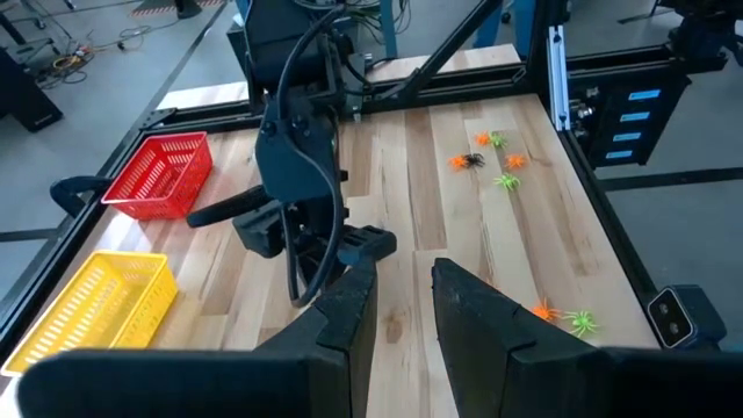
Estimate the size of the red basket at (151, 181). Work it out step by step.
True size ≈ 15.7 cm
Edges: (138, 219), (183, 133)
Apparent size = √((183 - 138)² + (219 - 133)²) = 97 px
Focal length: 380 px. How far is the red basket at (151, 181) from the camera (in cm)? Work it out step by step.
Distance = focal length × true size / apparent size = 380 × 15.7 / 97 = 61.5 cm
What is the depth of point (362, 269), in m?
0.096
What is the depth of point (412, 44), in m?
2.510
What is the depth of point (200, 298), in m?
0.469
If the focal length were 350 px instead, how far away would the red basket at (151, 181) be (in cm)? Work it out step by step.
Distance = focal length × true size / apparent size = 350 × 15.7 / 97 = 56.6 cm
